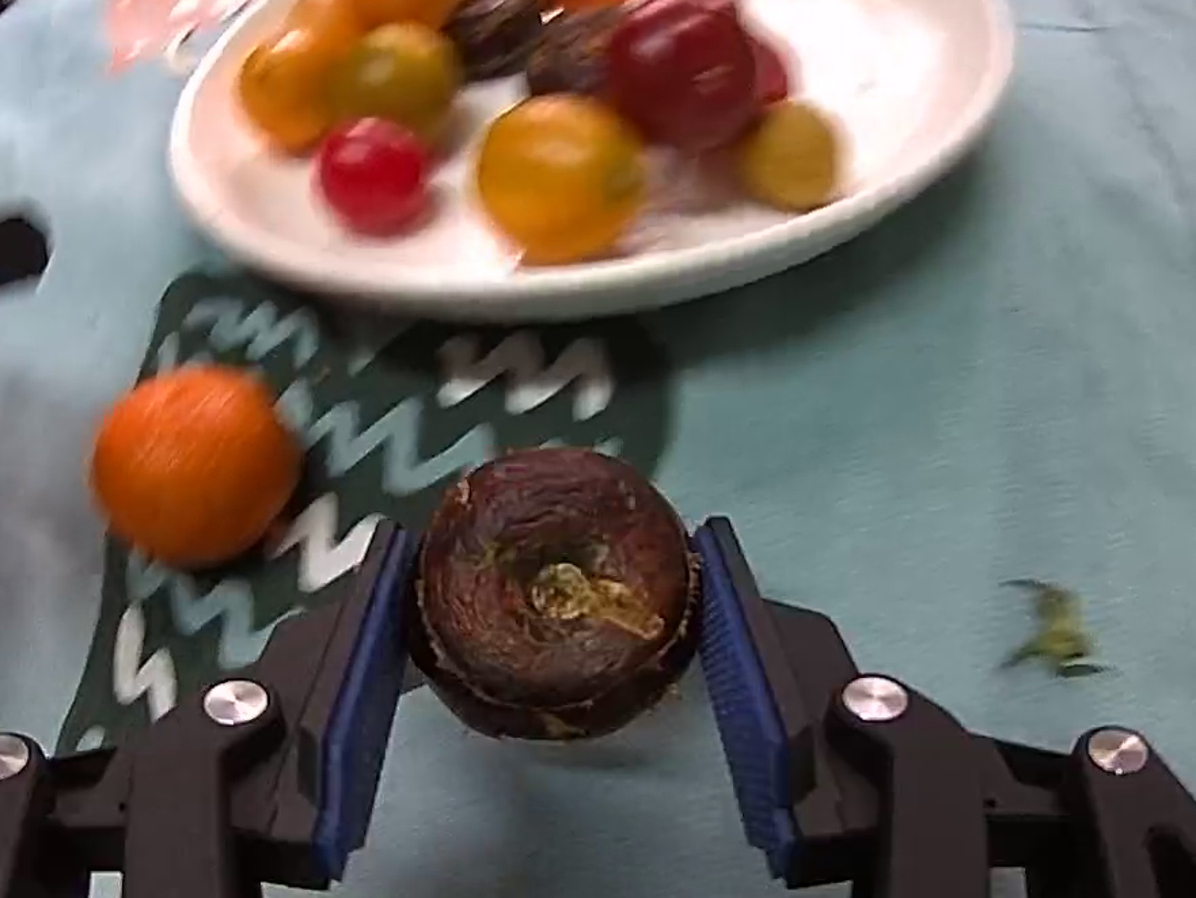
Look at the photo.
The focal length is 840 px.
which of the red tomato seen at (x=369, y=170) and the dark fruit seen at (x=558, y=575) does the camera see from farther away the red tomato
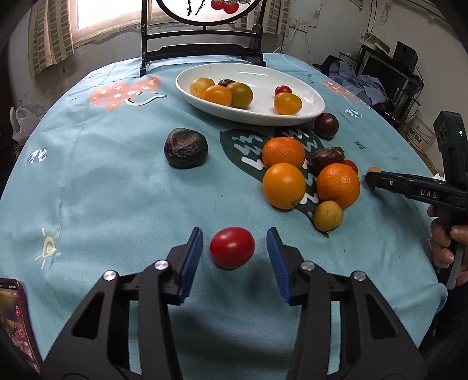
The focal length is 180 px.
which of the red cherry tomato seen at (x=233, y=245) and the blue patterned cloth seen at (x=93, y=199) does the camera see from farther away the blue patterned cloth
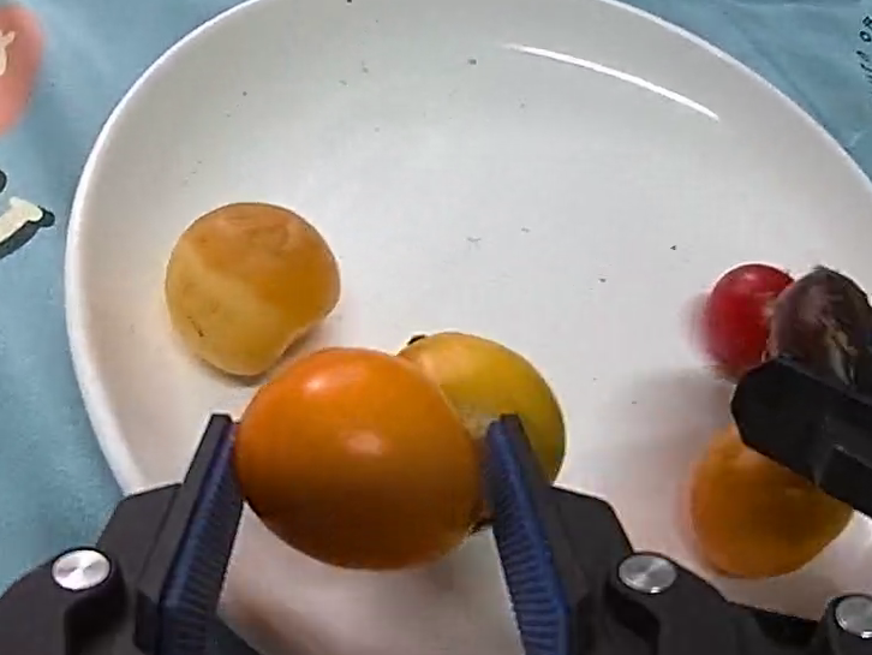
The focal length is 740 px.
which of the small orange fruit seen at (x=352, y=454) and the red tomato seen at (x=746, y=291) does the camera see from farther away the red tomato
